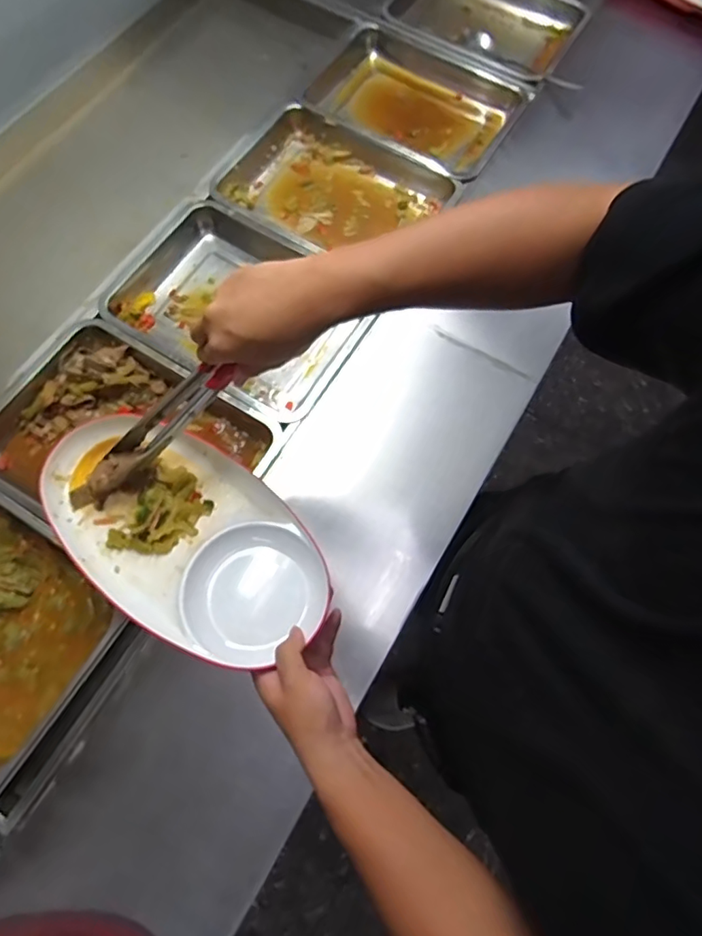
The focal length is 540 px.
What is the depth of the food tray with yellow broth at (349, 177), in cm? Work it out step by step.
Opposite edges: (268, 127), (437, 211)
Actual size ≈ 30.8 cm
Size in the image = √((437 − 268)² + (211 − 127)²) = 189 px
Distance from the camera = focal length × actual size / size in the image = 540 × 30.8 / 189 = 88.0 cm
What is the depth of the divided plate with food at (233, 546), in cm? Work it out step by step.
Opposite edges: (53, 449), (315, 635)
Actual size ≈ 32.4 cm
Size in the image = √((315 − 53)² + (635 − 449)²) = 321 px
Distance from the camera = focal length × actual size / size in the image = 540 × 32.4 / 321 = 54.5 cm
